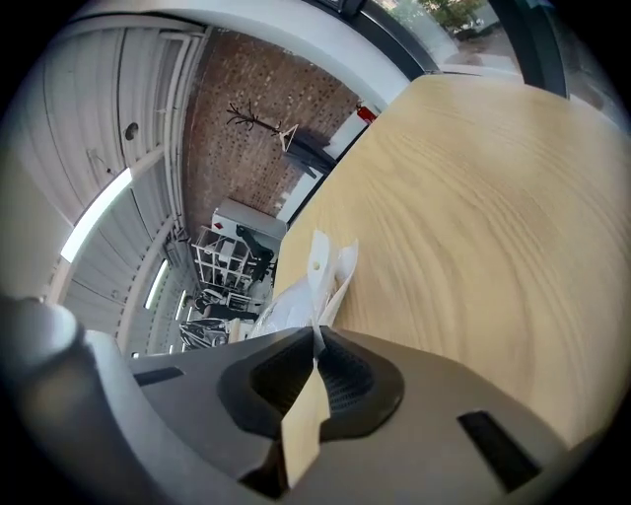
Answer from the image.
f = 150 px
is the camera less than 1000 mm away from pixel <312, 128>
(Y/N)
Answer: N
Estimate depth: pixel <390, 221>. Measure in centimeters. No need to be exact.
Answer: ~15 cm
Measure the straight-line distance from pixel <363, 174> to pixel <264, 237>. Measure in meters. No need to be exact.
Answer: ~2.89 m
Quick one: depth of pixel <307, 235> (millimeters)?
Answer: ~338 mm
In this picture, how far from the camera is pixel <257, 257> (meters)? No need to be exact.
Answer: ~2.53 m
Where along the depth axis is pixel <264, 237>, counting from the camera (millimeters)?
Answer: ~2869 mm
